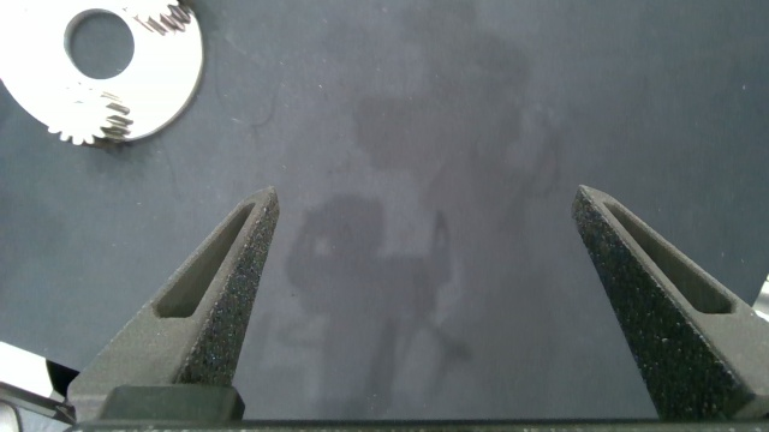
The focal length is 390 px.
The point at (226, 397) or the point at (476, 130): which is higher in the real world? the point at (226, 397)
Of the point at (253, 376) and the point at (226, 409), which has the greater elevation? the point at (226, 409)
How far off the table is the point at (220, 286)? around 22.4 cm
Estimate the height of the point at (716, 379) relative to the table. around 25.0 cm
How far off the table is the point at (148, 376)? around 24.3 cm
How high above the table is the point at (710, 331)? around 24.5 cm
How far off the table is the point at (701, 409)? around 24.6 cm
